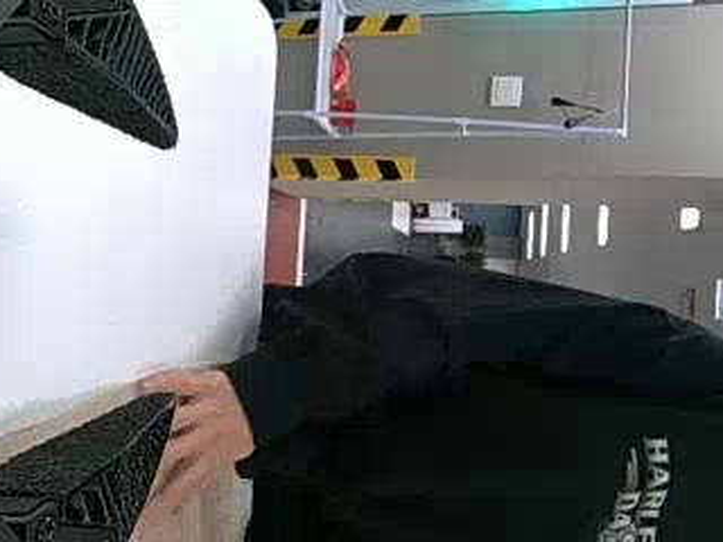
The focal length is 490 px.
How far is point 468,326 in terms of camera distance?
528 mm

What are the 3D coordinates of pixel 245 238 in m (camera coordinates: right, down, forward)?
(-0.126, -0.036, 0.533)

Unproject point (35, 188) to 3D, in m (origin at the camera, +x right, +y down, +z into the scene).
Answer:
(-0.182, -0.046, 0.275)

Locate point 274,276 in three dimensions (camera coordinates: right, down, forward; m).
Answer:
(-0.493, 0.032, 2.796)

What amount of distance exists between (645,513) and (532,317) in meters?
0.231

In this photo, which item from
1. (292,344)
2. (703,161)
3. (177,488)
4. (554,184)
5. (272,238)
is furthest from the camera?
(272,238)

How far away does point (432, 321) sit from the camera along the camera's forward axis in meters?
0.531

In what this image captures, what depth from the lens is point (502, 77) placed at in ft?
6.616

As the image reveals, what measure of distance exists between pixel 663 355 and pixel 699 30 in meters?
1.977

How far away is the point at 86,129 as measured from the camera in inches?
12.14

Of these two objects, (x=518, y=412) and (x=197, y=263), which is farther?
(x=518, y=412)

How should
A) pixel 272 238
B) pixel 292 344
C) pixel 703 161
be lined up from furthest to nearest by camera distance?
pixel 272 238
pixel 703 161
pixel 292 344

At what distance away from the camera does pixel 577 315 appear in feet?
1.725

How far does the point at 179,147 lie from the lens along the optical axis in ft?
1.335

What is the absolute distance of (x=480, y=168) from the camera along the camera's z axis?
80.67 inches

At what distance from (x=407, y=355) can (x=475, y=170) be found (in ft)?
5.517

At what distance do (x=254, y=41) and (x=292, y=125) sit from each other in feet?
5.618

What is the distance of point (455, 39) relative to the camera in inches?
81.86

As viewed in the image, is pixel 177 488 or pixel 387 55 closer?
pixel 177 488

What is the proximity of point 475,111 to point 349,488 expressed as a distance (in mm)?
1843

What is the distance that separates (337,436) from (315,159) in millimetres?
1804

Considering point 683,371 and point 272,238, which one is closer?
point 683,371

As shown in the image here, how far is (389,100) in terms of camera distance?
7.004 feet
